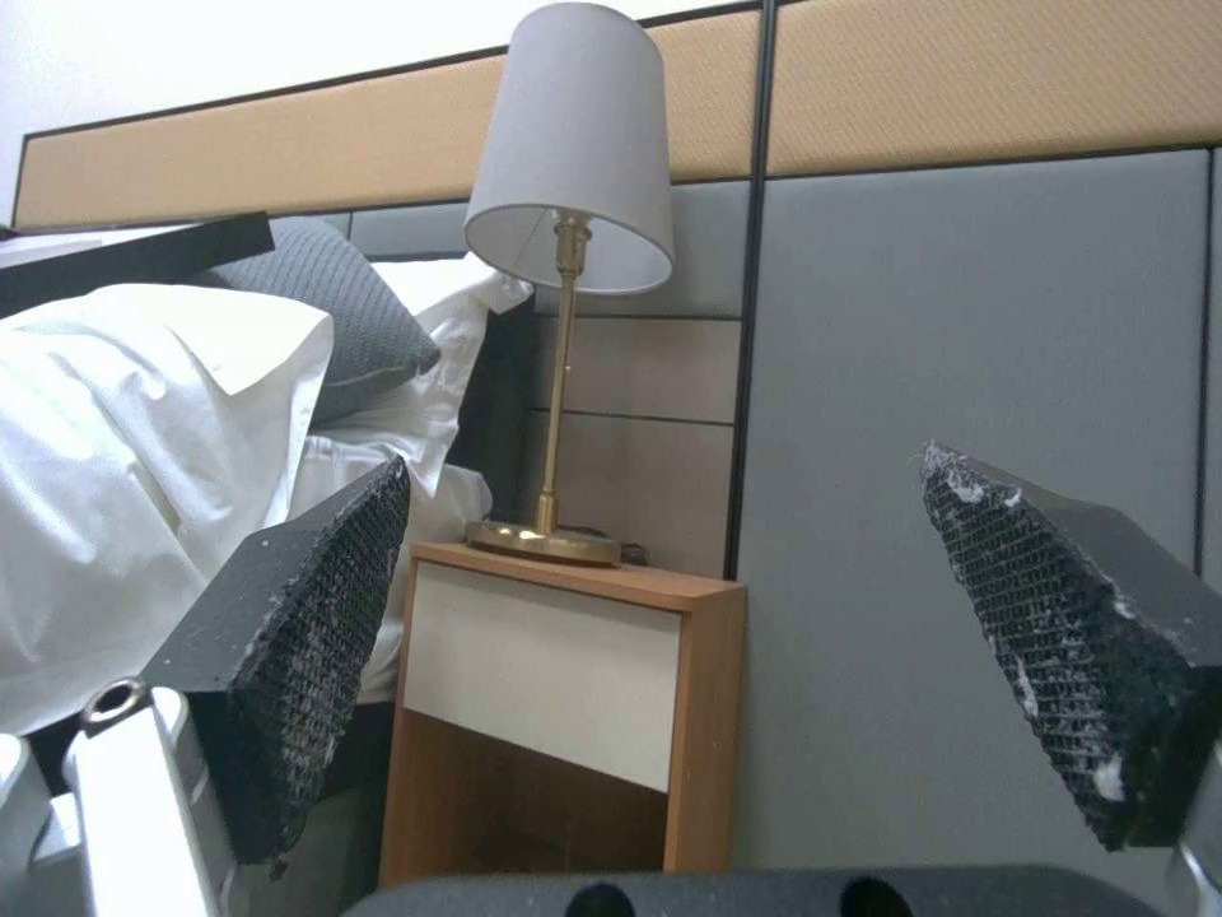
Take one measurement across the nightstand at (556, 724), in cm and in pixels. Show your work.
True size ≈ 46.4 cm
Opposite edges: (396, 713), (736, 737)
Size in the image = √((736 - 396)² + (737 - 713)²) = 341 px
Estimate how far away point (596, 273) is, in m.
0.997
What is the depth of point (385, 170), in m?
1.305
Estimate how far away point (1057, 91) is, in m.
0.794
